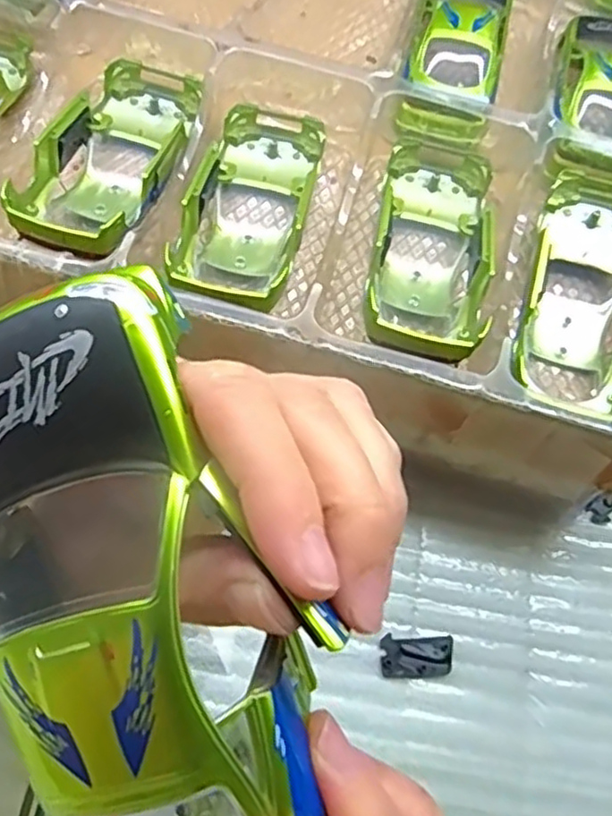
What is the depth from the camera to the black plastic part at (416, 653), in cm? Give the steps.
Edge pixels: (380, 656), (452, 658)
Real size parallel to the image plane ≈ 3.3 cm
Size in pixels = √((452 - 380)² + (658 - 656)²) = 72 px
Focal length ≈ 680 px
Depth = focal length · real size / size in pixels = 680 · 3.3 / 72 = 31.2 cm
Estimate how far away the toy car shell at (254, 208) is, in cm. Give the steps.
Edge pixels: (273, 112), (219, 298)
Real size parallel to the image plane ≈ 9.5 cm
Size in pixels = √((273 - 219)² + (298 - 112)²) = 194 px
Depth = focal length · real size / size in pixels = 680 · 9.5 / 194 = 33.3 cm
